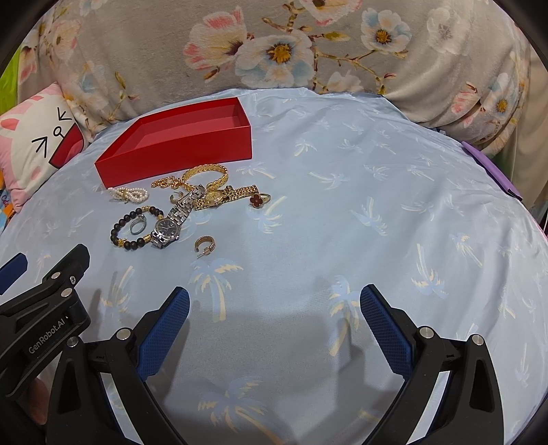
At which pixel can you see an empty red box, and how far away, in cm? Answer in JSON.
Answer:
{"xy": [178, 157], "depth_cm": 25.5}

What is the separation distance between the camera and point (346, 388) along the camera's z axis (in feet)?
0.31

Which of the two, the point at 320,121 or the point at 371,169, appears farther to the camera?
the point at 320,121

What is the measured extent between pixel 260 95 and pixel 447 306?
1.849 ft

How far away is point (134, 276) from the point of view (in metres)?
0.15

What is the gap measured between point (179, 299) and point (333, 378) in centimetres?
9.9

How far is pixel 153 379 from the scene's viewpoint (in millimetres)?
94

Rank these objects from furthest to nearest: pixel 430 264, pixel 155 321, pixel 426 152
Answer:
pixel 426 152, pixel 430 264, pixel 155 321

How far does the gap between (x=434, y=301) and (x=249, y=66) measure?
0.64 m

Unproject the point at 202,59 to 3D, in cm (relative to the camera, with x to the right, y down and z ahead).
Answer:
(-20.0, -46.5, 41.2)

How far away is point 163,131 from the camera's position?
40.1 cm

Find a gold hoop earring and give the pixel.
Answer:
(204,245)

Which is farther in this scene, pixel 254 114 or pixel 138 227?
pixel 254 114

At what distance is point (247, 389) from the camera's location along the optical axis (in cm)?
9.7

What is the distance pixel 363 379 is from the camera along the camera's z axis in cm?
9.8

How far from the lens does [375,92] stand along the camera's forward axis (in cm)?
51.7

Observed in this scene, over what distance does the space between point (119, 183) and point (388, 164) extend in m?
0.42

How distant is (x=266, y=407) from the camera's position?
0.291 feet

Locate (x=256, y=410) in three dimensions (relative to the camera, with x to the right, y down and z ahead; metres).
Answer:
(-0.011, 0.102, 0.087)
